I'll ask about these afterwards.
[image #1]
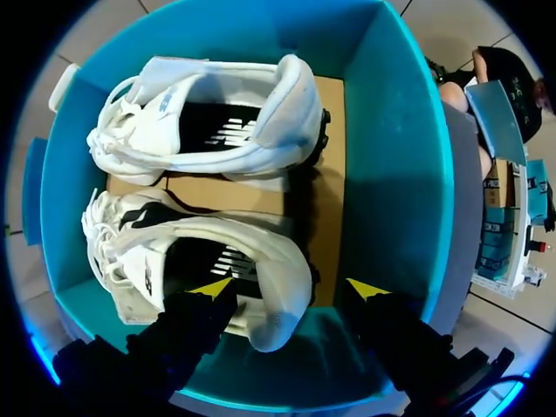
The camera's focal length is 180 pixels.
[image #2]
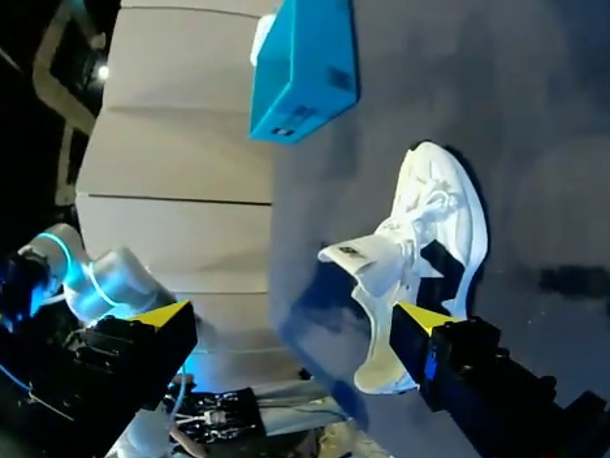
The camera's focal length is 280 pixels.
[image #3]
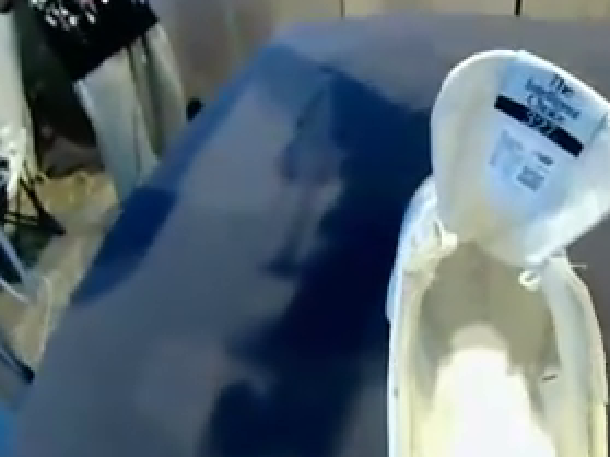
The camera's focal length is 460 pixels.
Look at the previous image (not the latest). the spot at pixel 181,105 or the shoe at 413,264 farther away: the spot at pixel 181,105
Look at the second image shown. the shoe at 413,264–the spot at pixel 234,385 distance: 214.5 cm
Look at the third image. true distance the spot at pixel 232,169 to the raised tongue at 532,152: 34.3 cm
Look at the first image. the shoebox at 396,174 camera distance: 9.3 cm
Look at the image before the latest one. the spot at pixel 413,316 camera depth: 9.3 cm
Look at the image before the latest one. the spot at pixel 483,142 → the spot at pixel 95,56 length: 639.0 cm
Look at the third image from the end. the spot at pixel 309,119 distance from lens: 8.6 cm
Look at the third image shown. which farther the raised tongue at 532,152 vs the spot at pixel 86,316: the spot at pixel 86,316
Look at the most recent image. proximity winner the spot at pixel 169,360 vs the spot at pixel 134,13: the spot at pixel 169,360
